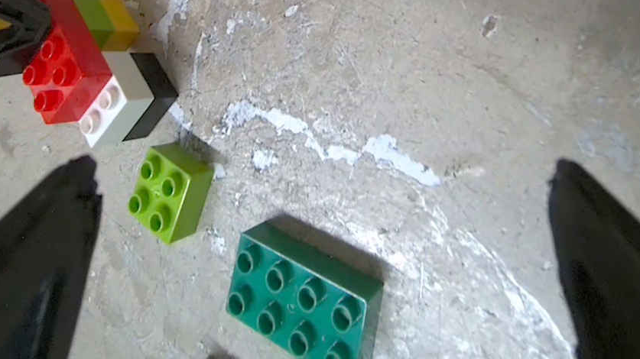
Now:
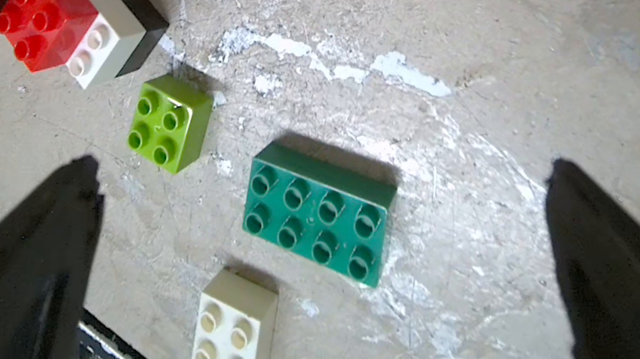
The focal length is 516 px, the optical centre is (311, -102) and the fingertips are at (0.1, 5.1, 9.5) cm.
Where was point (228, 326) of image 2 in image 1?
out of view
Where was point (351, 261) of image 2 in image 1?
[327, 355]
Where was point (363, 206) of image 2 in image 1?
[344, 297]
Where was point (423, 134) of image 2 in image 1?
[412, 225]
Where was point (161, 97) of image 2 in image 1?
[163, 162]
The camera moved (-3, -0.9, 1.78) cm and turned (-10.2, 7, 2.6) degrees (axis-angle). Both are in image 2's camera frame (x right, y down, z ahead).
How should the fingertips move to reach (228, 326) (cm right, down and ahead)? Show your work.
In image 1: out of view, so can't triangulate
Depth ≈ 23.4 cm
Right of the camera ≈ -3.8 cm
Down from the camera ≈ 18.2 cm
Offset = (right, down, depth) - fingertips = (-3.8, 18.2, 23.4) - (0.1, 5.1, 9.5) = (-3.9, 13.1, 13.9) cm
Would closing now pinch that exact spot? no
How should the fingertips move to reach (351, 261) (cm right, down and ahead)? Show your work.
In image 1: (327, 355)
Lens distortion: small
Without the rotation = (327, 355) rotated by (10.2, -7, -2.6) degrees = (282, 213)
Parallax in x = 282 - 351 = -69 px
Pixels from centre = 282 - 311 = -29 px
Depth = (focal length × move right - pixels from centre × move ahead) / parallax = (516 × (-3) - (-29) × 1.78) / (-69) = (-1548 - (-51.62)) / (-69) = -1496.38 / (-69) = 21.7 cm
Right of the camera ≈ 1.7 cm
Down from the camera ≈ 14.3 cm
Offset = (right, down, depth) - fingertips = (1.7, 14.3, 21.7) - (0.1, 5.1, 9.5) = (1.6, 9.2, 12.2) cm
Would closing now pinch that exact spot? no
